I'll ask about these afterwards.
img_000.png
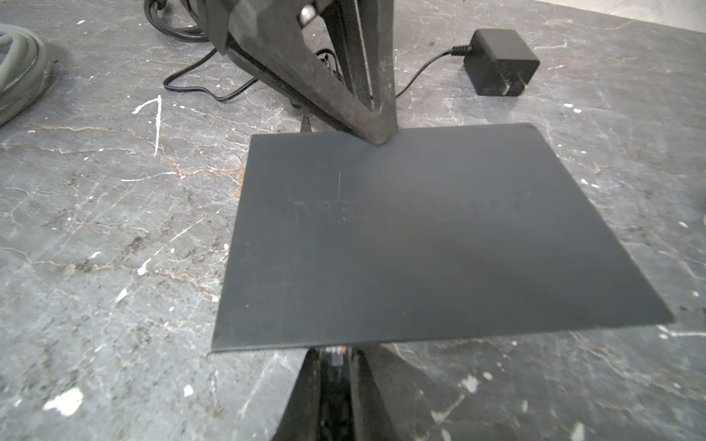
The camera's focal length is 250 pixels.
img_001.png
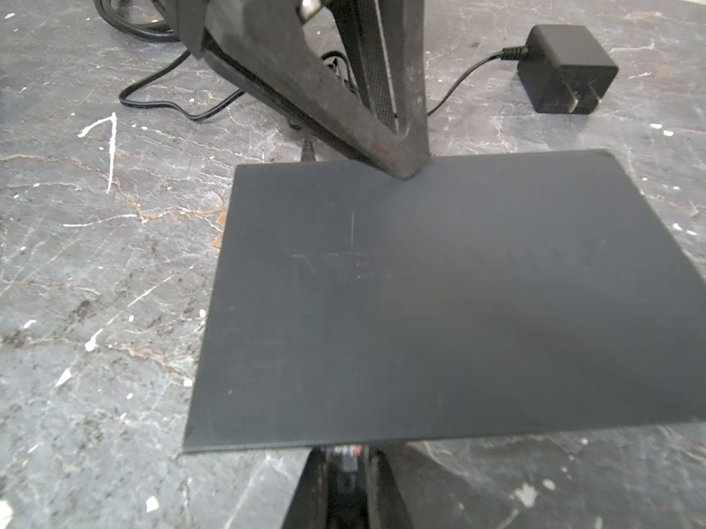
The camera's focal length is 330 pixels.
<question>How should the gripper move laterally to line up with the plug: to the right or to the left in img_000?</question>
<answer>Right</answer>
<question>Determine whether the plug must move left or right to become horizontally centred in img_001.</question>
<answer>Left</answer>
